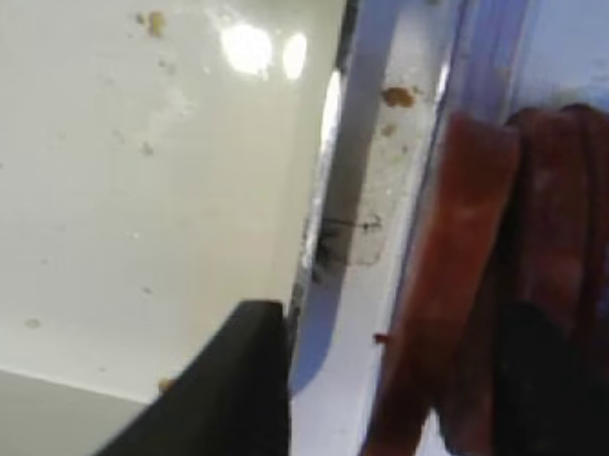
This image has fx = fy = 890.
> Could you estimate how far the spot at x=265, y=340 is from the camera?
107 millimeters
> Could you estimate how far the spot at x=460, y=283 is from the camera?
125 millimeters
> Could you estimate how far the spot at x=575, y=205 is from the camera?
134 millimeters
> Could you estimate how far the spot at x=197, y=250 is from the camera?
210 millimeters
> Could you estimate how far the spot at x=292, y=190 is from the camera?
198 millimeters
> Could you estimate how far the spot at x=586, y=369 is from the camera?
96 millimeters
